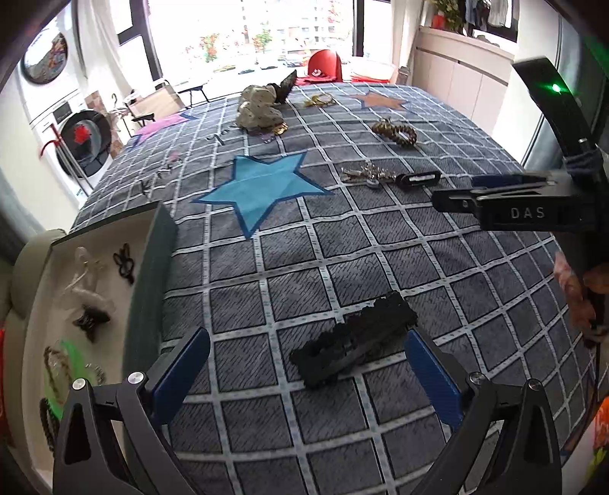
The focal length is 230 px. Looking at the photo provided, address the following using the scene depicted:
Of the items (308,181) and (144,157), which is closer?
(308,181)

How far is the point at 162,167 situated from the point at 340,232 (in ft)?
0.888

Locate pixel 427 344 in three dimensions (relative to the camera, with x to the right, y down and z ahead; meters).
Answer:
(0.051, 0.036, 0.087)

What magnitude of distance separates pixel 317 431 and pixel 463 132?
478mm

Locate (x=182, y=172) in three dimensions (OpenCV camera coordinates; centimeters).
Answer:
(-15.8, -11.2, 25.3)

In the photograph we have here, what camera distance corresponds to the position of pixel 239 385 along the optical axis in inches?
4.83

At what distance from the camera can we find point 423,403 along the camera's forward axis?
10.9 centimetres

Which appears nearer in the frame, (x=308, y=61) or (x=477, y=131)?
(x=477, y=131)

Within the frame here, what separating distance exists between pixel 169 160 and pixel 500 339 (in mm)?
432

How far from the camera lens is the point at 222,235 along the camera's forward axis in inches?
7.47

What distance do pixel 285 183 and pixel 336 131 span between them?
0.134 m

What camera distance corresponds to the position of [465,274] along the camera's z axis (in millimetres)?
156

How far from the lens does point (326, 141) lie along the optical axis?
26.9cm

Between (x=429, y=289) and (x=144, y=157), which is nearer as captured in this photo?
(x=429, y=289)

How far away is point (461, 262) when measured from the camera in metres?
0.162

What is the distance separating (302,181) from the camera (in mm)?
222

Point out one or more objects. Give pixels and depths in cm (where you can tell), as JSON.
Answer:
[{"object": "red chair", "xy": [324, 66], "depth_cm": 131.0}, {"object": "black lace hair clip", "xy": [354, 339]}, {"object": "open white-lined jewelry box", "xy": [41, 327]}, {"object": "washing machine", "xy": [82, 146]}, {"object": "grey checked blanket", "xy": [289, 267], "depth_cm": 16.8}]

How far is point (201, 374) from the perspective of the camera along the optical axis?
0.415 ft
